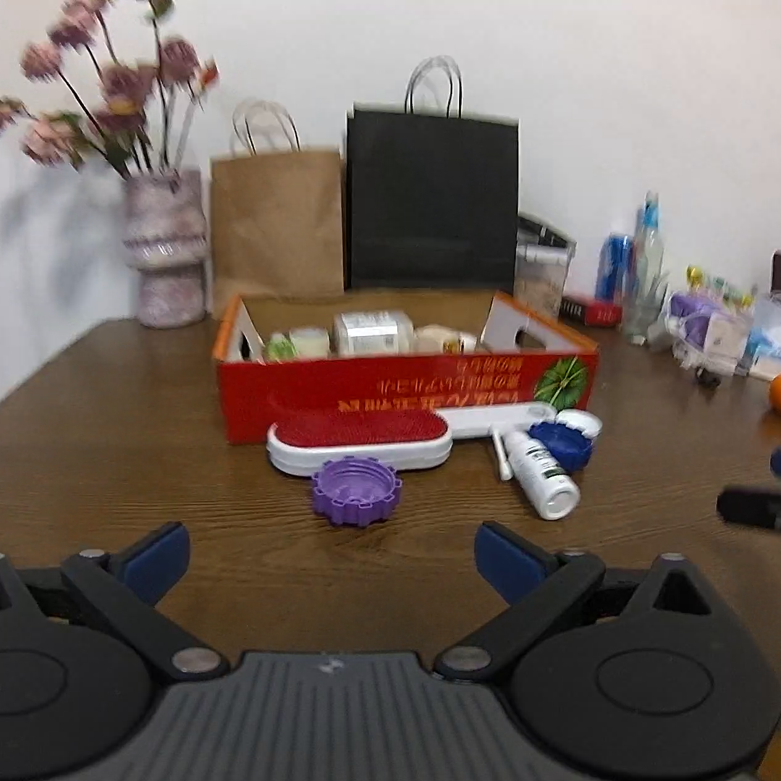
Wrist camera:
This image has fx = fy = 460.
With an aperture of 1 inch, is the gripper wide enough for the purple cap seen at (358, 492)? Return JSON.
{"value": false}
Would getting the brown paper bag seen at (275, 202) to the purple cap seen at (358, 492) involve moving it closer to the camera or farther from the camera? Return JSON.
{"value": "closer"}
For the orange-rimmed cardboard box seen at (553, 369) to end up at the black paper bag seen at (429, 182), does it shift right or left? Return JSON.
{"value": "left"}
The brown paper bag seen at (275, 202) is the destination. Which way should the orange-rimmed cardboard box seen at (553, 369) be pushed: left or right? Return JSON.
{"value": "left"}
